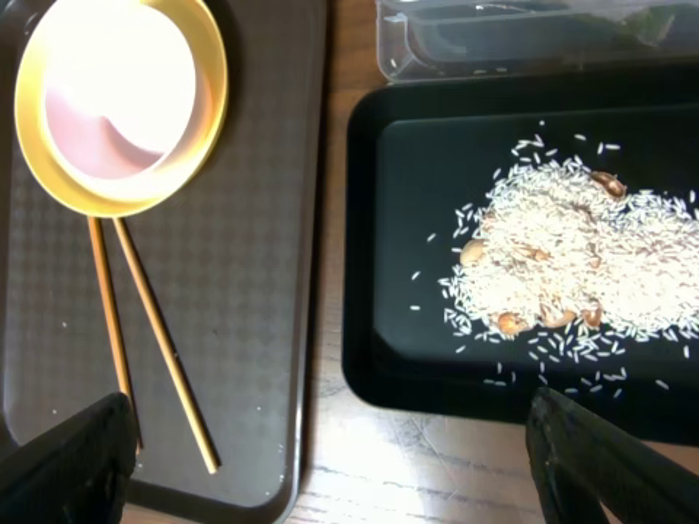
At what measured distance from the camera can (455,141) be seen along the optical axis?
0.981 ft

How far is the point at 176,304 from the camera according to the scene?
0.35 m

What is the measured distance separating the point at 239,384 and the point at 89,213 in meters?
0.17

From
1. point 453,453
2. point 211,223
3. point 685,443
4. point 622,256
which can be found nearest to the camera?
point 685,443

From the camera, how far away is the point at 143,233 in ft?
1.18

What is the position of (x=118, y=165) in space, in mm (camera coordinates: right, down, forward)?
(-174, -73, 346)

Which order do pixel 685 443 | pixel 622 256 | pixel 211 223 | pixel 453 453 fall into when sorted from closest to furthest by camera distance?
pixel 685 443 → pixel 622 256 → pixel 453 453 → pixel 211 223

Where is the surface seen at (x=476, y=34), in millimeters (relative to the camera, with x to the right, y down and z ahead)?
(76, -137, 287)

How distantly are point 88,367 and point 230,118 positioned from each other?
9.20 inches

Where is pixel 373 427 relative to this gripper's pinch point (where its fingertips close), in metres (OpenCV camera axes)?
(0.022, 0.077, 0.225)

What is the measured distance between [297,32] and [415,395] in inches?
10.04

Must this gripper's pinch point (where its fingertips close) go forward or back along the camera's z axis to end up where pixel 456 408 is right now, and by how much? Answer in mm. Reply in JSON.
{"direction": "forward", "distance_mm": 192}

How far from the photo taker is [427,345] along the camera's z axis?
307mm

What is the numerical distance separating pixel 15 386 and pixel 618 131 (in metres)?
0.50

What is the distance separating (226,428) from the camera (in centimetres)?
34.5

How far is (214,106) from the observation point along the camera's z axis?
1.053 ft

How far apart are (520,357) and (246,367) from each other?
7.28 inches

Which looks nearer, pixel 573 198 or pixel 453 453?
pixel 573 198

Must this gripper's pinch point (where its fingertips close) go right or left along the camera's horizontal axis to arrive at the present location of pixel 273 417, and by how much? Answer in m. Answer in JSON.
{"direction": "left", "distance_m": 0.049}

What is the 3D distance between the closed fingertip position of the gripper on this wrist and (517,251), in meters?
0.22

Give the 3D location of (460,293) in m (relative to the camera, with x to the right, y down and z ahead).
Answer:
(0.069, 0.020, 0.300)

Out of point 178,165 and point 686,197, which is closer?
point 686,197

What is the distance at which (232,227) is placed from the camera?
33.9 centimetres

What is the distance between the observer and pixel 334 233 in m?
0.32

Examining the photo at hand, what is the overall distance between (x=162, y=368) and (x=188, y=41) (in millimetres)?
242

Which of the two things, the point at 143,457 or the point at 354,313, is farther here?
the point at 143,457

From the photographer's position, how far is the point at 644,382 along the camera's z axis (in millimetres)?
277
